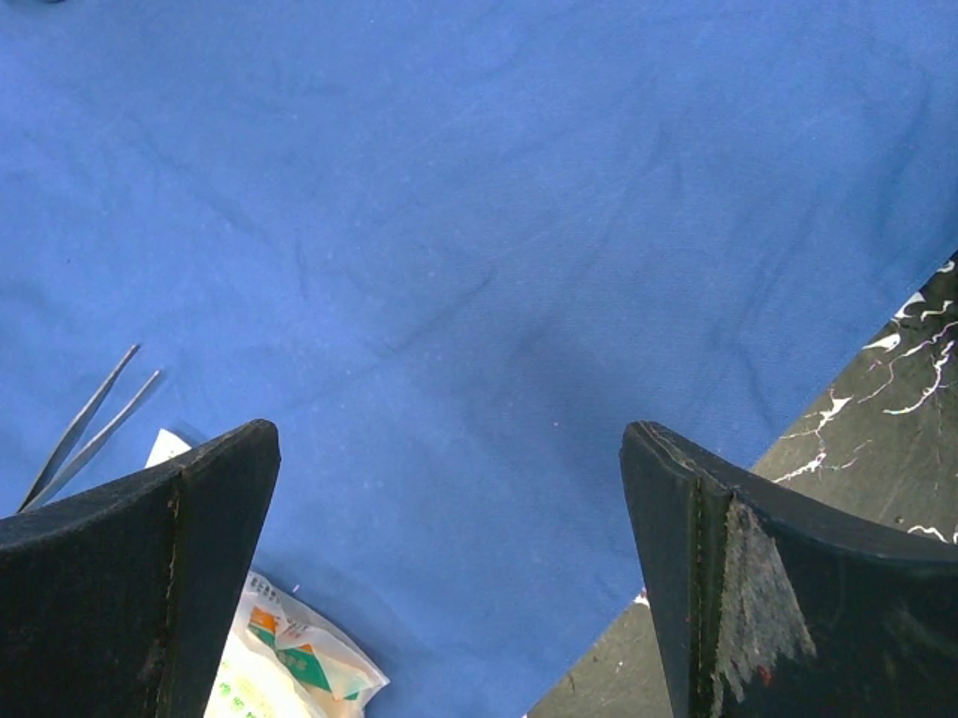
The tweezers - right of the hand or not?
No.
